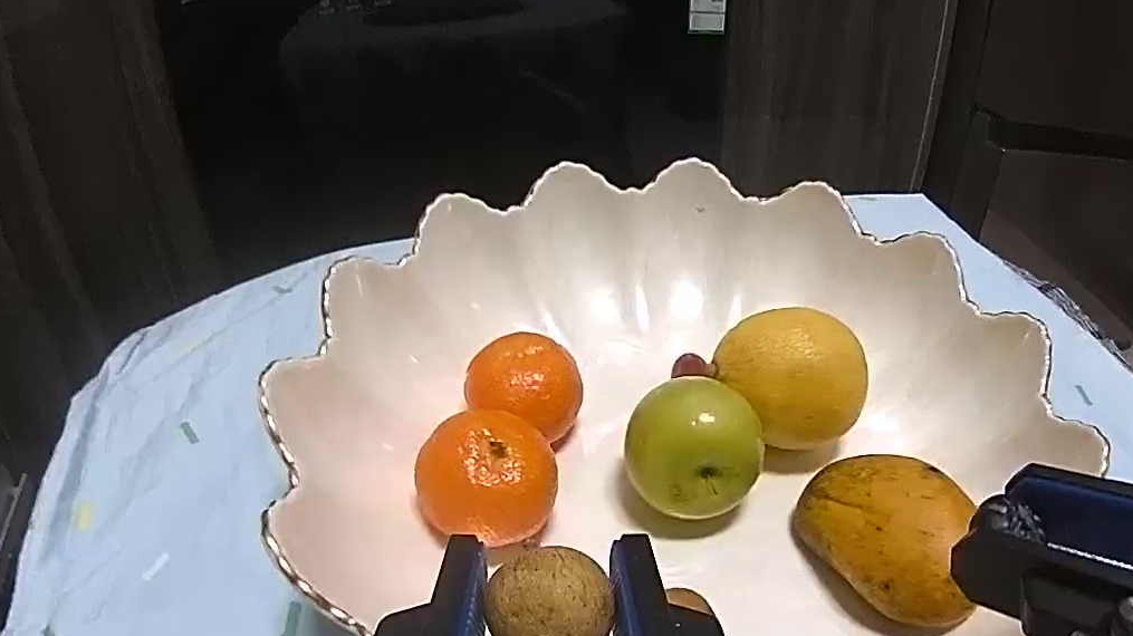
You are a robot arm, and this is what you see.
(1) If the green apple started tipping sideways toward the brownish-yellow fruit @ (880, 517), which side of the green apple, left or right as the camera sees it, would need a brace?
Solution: right
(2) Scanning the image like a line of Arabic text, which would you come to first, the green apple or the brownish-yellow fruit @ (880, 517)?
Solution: the brownish-yellow fruit
